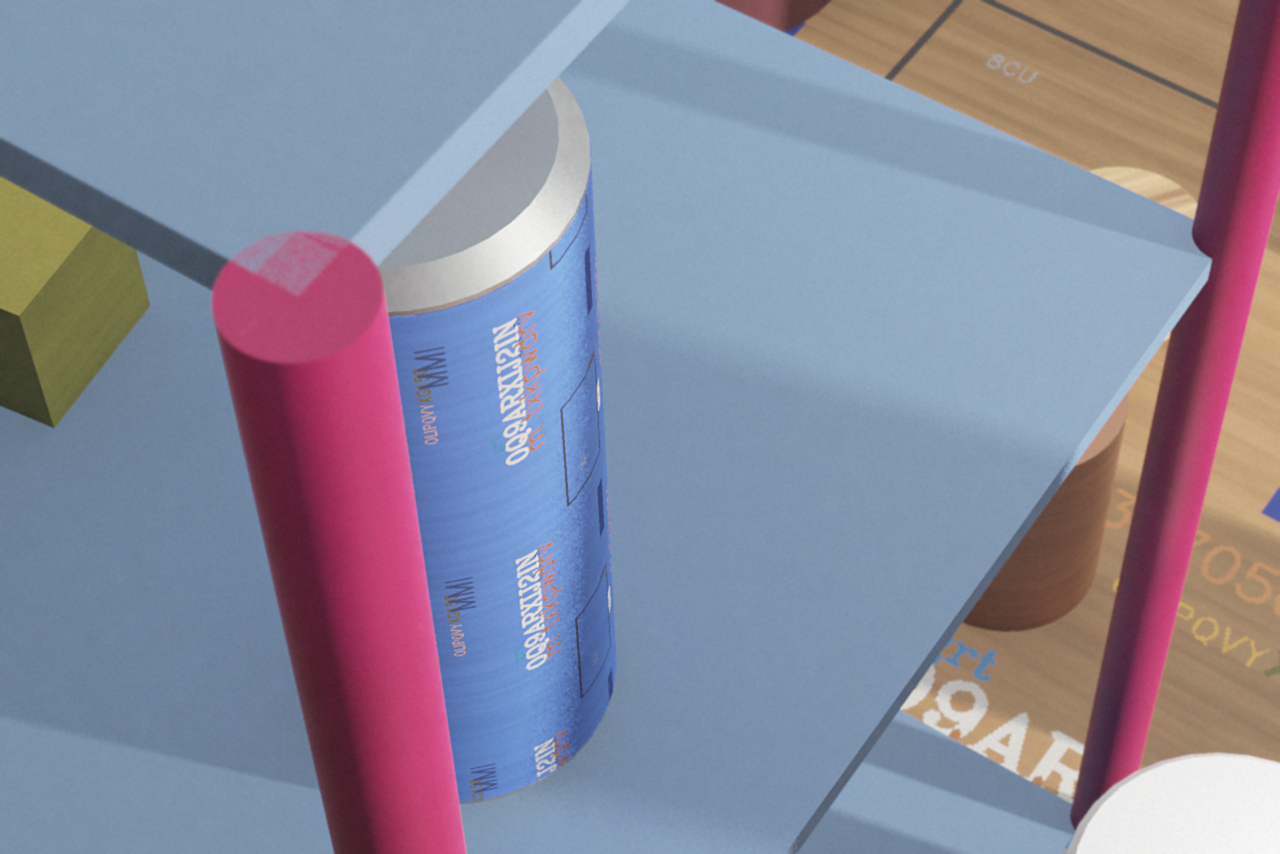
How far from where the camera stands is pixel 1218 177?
1.672 ft

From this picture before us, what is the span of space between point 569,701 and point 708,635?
0.135 feet

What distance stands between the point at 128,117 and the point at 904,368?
285 millimetres

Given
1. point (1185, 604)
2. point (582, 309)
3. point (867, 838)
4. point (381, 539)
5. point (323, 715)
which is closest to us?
point (381, 539)

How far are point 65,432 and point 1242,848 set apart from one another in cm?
26.7

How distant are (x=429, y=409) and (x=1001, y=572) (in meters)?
0.382

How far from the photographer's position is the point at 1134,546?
606 millimetres

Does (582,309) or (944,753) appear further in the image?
(944,753)

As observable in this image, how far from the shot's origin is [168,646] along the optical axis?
0.477 metres

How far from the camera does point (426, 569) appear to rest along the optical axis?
1.308ft

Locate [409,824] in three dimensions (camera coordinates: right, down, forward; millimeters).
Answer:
(-24, 41, 287)

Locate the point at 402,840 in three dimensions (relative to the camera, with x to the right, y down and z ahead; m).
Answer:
(-0.025, 0.043, 0.289)

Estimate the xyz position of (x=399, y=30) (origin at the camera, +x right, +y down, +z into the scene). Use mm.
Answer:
(-22, -35, 248)

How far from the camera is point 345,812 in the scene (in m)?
0.286

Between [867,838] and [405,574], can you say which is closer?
[405,574]

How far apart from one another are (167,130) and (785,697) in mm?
247

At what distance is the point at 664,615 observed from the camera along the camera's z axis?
1.572 feet

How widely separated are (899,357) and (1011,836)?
0.757ft

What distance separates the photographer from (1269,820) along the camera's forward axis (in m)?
0.601

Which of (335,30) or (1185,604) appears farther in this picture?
(1185,604)

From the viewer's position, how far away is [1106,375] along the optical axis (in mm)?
509

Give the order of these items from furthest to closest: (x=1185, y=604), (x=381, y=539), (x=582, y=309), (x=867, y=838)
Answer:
1. (x=1185, y=604)
2. (x=867, y=838)
3. (x=582, y=309)
4. (x=381, y=539)

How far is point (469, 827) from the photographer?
17.91 inches
